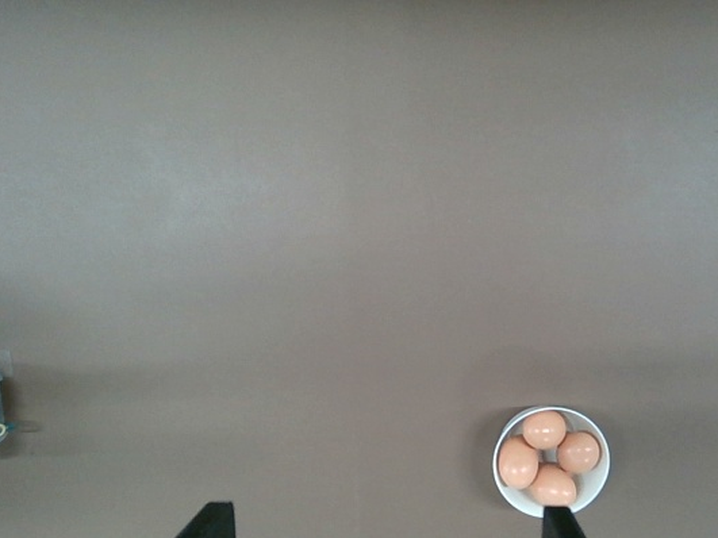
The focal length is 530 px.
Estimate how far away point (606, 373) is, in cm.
55.9
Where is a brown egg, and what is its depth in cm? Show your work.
Pixel: (552, 490)
Edges: (535, 478), (575, 497)
Span in the image = √((575 - 535)² + (497 - 478)²) = 44 px
Physical span ≈ 4.4 cm
Depth = focal length · physical span / span in the image = 530 · 4.4 / 44 = 53.0 cm
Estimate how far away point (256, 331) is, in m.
0.557
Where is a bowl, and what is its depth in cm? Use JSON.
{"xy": [591, 480], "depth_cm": 53.4}
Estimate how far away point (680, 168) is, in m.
0.528
